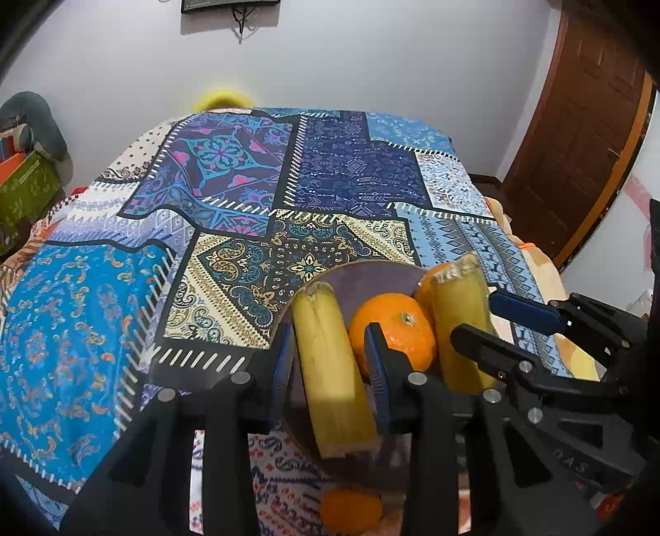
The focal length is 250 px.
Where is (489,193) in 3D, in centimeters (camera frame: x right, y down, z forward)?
(126.2, -57.1, 167.7)

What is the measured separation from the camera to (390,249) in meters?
0.275

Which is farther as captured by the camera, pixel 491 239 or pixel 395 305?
pixel 491 239

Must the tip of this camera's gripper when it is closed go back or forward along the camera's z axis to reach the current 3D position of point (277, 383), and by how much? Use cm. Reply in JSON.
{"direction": "back", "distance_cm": 4.9}

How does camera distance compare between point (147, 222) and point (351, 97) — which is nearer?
point (147, 222)

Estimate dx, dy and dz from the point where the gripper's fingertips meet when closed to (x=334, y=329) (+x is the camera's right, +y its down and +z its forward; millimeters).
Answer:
(2, 3, 19)

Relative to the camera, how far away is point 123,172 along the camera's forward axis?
25.0cm

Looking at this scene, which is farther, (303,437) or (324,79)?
(324,79)

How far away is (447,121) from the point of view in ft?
4.172

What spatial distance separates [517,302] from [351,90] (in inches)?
48.94

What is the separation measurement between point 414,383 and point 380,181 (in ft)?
1.050

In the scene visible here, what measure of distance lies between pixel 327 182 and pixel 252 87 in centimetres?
92.8

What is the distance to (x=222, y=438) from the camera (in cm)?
5.0

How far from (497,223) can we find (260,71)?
1.078 meters

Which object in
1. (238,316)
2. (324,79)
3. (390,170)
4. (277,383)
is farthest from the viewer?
(324,79)

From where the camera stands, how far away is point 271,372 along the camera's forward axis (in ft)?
0.268

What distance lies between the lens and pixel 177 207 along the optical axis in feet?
0.717

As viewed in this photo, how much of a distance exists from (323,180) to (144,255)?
0.245m

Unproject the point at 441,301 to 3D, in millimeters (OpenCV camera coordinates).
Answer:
(65, 21, 139)

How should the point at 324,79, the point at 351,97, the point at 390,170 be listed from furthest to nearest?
the point at 351,97 > the point at 324,79 > the point at 390,170

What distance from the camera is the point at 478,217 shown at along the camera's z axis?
343 millimetres

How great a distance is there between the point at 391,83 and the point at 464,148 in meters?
0.793

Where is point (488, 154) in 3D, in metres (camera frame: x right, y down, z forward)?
(1.239, -0.874, 1.572)

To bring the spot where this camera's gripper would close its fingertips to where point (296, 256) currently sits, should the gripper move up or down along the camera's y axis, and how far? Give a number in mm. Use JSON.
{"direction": "up", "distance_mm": 44}

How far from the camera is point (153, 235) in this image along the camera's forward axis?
7.45 inches

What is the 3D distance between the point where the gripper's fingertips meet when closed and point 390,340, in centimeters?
4.0

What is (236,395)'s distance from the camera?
67 mm
